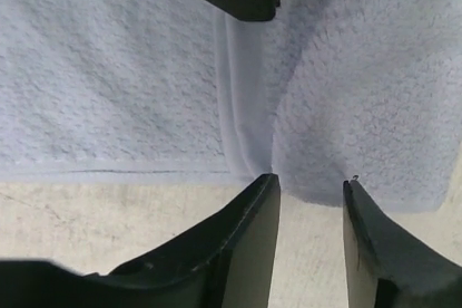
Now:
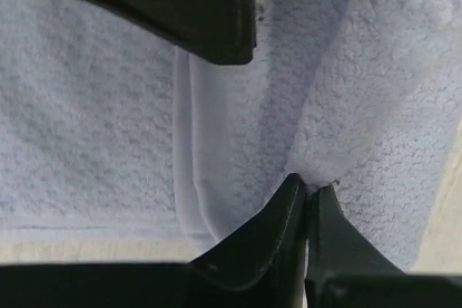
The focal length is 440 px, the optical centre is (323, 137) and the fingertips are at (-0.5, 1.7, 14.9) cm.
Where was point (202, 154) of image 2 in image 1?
[239, 102]
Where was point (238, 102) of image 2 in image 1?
[271, 53]
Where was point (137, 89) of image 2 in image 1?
[185, 47]
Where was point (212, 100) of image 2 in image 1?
[246, 53]
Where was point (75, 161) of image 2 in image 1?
[139, 112]
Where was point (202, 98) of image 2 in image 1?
[236, 51]
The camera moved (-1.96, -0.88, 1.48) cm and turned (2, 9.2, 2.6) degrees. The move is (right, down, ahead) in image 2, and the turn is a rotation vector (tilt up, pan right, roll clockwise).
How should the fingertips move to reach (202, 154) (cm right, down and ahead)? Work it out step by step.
Match in image 1: (239, 102)
Lens distortion: small
With the camera's turn undone = (239, 102) rotated by (-2, -9.2, -2.6) degrees = (162, 122)
Shift in x = 162 − 202 = -40 px
Pixels from centre = 162 − 323 = -161 px
Depth = (focal length × move right − pixels from centre × move ahead) / shift = (440 × (-1.96) − (-161) × 1.48) / (-40) = (-862.4 − (-238.28)) / (-40) = -624.12 / (-40) = 15.6 cm
Right of the camera = (x − centre x) × depth / focal length = (202 − 323) × 15.6 / 440 = -4.3 cm
Down from the camera = (y − centre y) × depth / focal length = (154 − 137) × 15.6 / 440 = 0.6 cm
From the fingertips = (right, down, depth) − fingertips = (-4.3, 0.6, 15.6) − (-0.5, 1.7, 14.9) = (-3.8, -1.1, 0.7) cm
Would the fingertips close on that exact spot? maybe
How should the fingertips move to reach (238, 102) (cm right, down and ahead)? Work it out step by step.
Match in image 1: (271, 53)
Lens distortion: small
With the camera's turn undone = (271, 53) rotated by (-2, -9.2, -2.6) degrees = (194, 70)
Shift in x = 194 − 238 = -44 px
Pixels from centre = 194 − 323 = -129 px
Depth = (focal length × move right − pixels from centre × move ahead) / shift = (440 × (-1.96) − (-129) × 1.48) / (-44) = (-862.4 − (-190.92)) / (-44) = -671.48 / (-44) = 15.3 cm
Right of the camera = (x − centre x) × depth / focal length = (238 − 323) × 15.3 / 440 = -3.0 cm
Down from the camera = (y − centre y) × depth / focal length = (102 − 137) × 15.3 / 440 = -1.2 cm
From the fingertips = (right, down, depth) − fingertips = (-3.0, -1.2, 15.3) − (-0.5, 1.7, 14.9) = (-2.5, -2.9, 0.4) cm
Would the fingertips close on that exact spot? no
